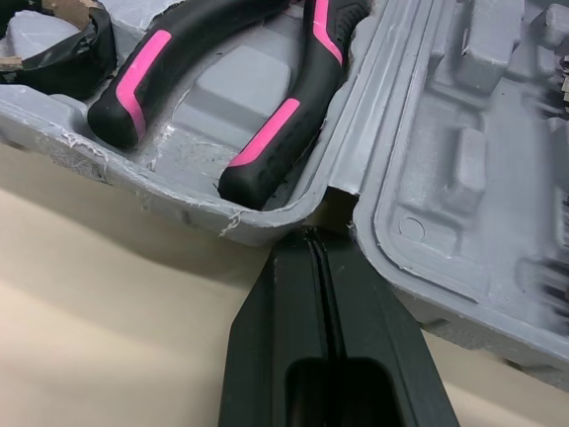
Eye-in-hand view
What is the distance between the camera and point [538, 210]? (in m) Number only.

0.113

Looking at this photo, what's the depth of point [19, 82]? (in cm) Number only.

9.3

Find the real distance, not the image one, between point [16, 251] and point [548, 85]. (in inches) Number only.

7.1

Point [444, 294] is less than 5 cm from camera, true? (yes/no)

no

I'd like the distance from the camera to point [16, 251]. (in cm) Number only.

8.8

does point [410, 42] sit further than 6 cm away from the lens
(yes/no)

yes

